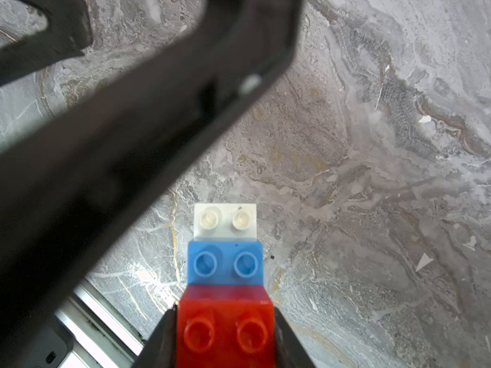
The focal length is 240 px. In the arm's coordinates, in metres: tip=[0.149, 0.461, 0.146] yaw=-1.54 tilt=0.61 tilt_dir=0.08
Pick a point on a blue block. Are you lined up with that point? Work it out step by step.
Blue block: pixel (225, 262)
Where the gripper would land if lowered vertically: (225, 321)
Error right in the picture: about 0.000 m
Error up in the picture: about 0.022 m
Picture right, in the arm's axes = (cos(yaw), sin(yaw)) = (cos(-1.54), sin(-1.54)) = (0.031, -1.000)
Picture up, in the arm's axes = (-sin(yaw), cos(yaw)) = (1.000, 0.031)
Move = error right * picture right + error up * picture up = 0.000 * (0.031, -1.000) + 0.022 * (1.000, 0.031) = (0.022, 0.001) m
New position = tip + move = (0.149, 0.461) + (0.022, 0.001) = (0.171, 0.462) m
Length of the move = sqrt(0.022^2 + 0.001^2) = 0.022 m
Lined up (within 0.02 m)? 0.022 >= 0.02, so no
